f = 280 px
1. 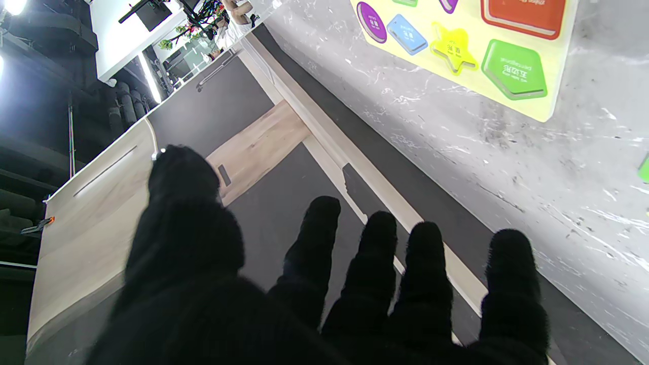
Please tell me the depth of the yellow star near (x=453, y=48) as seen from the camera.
In camera coordinates, the yellow star near (x=453, y=48) has a depth of 22.2 cm.
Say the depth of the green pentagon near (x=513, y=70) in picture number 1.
The camera is separated from the green pentagon near (x=513, y=70) in picture number 1 by 18.7 cm.
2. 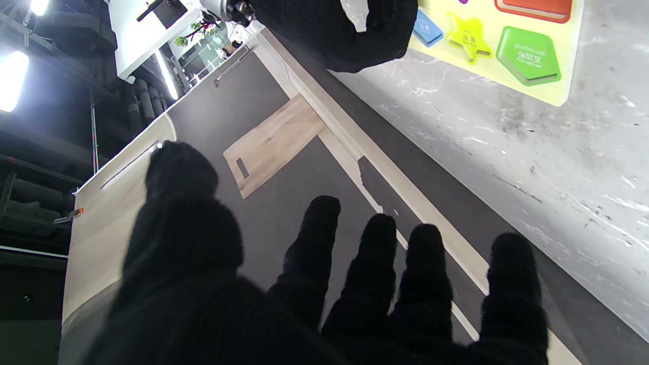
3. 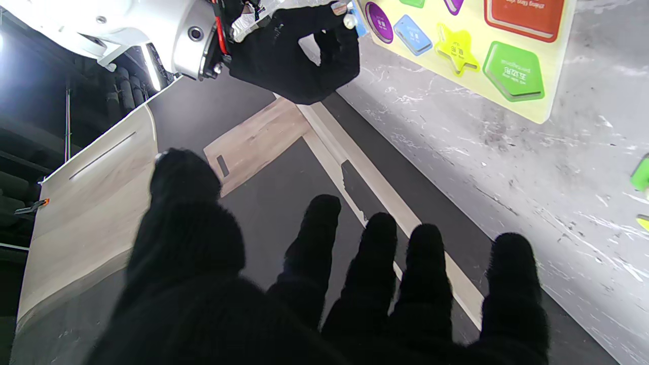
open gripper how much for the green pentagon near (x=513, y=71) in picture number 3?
The green pentagon near (x=513, y=71) in picture number 3 has a width of 4.4 cm.
